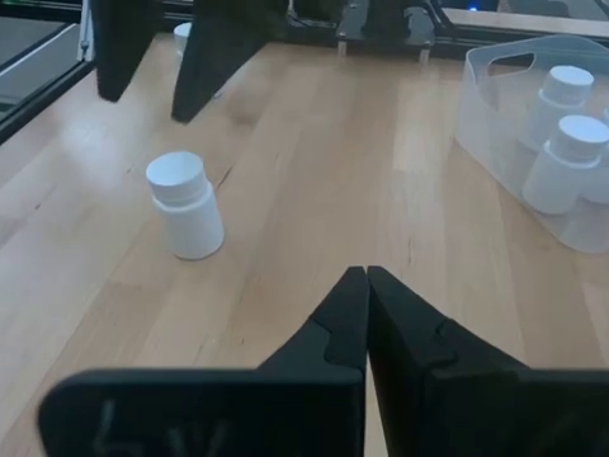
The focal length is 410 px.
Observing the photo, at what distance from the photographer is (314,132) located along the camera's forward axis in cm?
41.7

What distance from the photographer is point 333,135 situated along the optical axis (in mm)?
413

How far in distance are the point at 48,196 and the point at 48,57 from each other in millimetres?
2303

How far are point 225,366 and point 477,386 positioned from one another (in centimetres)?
22.3

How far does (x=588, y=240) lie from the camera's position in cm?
30.2

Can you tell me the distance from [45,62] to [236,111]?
221.5cm

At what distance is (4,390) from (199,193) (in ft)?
0.516

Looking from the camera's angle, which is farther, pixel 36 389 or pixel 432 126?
pixel 432 126

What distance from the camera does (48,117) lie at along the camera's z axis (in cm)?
44.1

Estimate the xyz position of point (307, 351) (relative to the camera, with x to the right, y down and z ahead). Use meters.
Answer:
(0.001, 0.019, 0.064)

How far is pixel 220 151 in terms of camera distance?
0.396m

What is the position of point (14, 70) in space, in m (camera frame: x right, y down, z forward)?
(-1.421, -0.776, 2.082)

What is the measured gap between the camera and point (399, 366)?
0.073 meters

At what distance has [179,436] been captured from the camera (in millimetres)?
36

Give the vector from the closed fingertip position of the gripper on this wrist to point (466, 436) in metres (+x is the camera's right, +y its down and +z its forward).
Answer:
(0.003, 0.006, -0.061)

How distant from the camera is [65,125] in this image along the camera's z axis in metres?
0.432

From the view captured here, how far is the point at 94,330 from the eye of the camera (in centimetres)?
26.7

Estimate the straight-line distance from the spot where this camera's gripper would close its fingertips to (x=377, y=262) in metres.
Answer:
0.197

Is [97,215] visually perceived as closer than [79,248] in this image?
No

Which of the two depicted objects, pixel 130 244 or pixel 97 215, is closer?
pixel 130 244

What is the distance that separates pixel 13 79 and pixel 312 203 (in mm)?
2285

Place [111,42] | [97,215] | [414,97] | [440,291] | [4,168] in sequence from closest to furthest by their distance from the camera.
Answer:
1. [111,42]
2. [440,291]
3. [97,215]
4. [4,168]
5. [414,97]

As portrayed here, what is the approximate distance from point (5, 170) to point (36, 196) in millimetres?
54

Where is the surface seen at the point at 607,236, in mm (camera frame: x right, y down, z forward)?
(230, 6, 301)

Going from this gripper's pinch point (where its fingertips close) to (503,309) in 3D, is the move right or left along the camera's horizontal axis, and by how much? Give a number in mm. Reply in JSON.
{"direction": "right", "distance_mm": 118}

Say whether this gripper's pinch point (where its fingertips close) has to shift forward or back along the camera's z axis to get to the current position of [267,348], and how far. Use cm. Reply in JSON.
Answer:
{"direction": "forward", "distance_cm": 14.8}

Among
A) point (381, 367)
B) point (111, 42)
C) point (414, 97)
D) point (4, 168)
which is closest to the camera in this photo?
point (381, 367)
